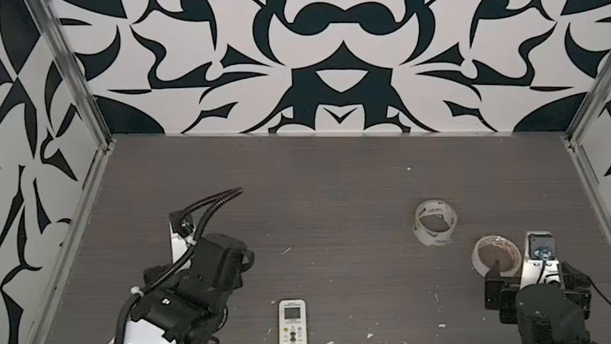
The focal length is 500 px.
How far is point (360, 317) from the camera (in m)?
0.94
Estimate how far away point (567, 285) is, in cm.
74.0
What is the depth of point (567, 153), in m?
1.22
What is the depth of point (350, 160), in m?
1.22
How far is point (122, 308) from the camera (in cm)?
57.2
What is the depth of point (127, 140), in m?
1.25
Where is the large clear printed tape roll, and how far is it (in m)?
(427, 237), 1.008 m
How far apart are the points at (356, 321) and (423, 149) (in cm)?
50.9
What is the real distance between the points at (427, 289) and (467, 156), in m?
0.41
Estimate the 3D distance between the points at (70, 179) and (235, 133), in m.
0.40
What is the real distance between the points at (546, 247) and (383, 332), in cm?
38.2
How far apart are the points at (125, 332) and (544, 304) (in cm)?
46.9
